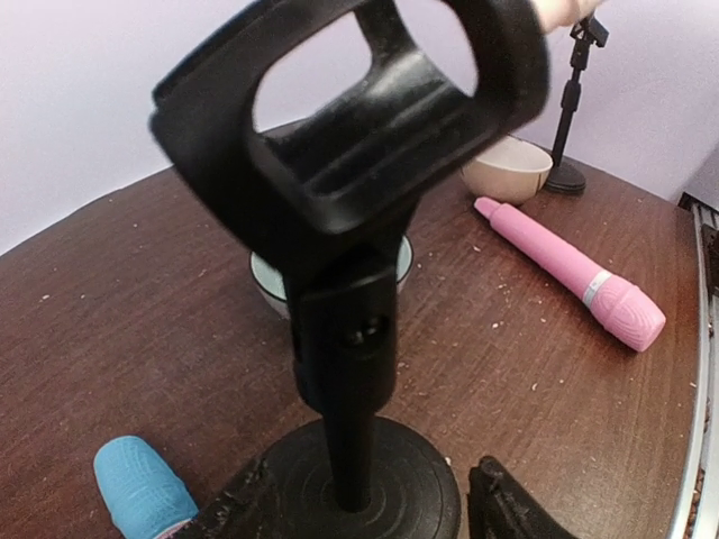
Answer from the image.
In camera coordinates, the pink microphone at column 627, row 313 has a depth of 9.7 in.
The Euclidean distance from the gripper fingertips to the white bowl at column 510, row 171 is 13.8 in.
Laterally, the pink microphone lies away from the gripper tips by 7.8 in to the right.
